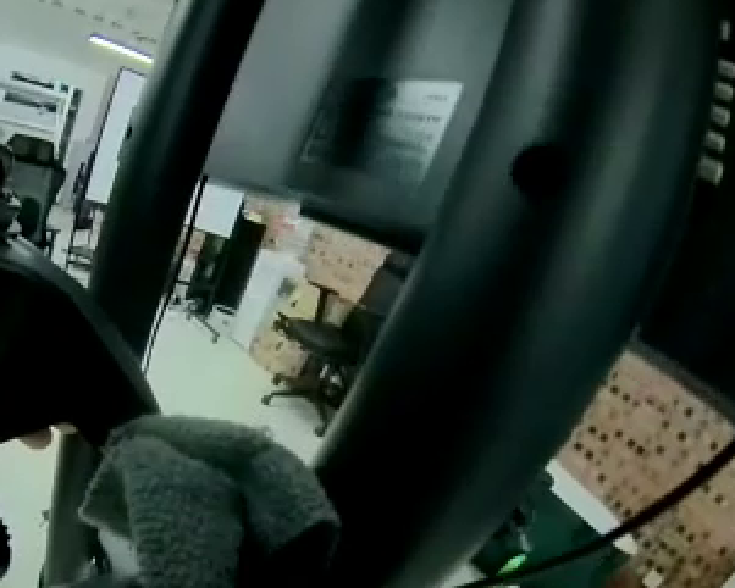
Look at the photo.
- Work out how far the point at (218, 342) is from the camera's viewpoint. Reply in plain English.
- Its depth is about 285.2 centimetres.
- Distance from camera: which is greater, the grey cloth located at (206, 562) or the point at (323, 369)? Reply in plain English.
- The more distant is the point at (323, 369).
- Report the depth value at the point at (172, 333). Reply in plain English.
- About 265.0 centimetres from the camera.
